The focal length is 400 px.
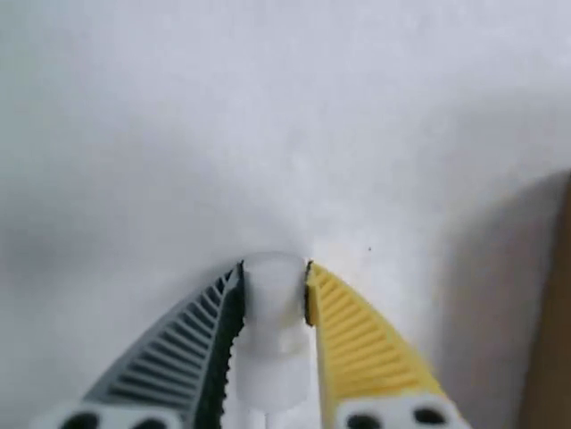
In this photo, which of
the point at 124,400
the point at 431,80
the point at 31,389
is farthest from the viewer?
the point at 31,389

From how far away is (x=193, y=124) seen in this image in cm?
13.1

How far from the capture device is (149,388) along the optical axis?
0.085m

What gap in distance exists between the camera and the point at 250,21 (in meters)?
0.121

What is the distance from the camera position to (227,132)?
13.2 cm

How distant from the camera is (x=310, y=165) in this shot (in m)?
0.135

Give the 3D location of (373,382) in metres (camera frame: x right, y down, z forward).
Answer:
(0.020, 0.036, 0.086)

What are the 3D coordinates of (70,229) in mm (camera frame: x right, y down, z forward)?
(-74, 7, 145)

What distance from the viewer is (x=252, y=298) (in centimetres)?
12.1

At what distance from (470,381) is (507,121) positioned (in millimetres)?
108

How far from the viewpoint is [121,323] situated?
0.159m

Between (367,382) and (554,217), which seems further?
(554,217)

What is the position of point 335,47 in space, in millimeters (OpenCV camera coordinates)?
(17, -49, 122)

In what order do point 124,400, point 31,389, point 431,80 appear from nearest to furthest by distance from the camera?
point 124,400, point 431,80, point 31,389

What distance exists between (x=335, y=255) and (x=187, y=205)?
0.183 feet

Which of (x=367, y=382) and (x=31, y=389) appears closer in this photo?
(x=367, y=382)

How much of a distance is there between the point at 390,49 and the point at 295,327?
8.9cm

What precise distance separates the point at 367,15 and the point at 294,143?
4.3 cm

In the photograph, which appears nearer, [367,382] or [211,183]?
[367,382]

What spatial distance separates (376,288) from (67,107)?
4.85 inches

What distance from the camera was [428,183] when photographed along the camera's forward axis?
0.450 feet

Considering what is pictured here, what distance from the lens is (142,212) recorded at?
0.143 metres

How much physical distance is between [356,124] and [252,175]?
0.125ft
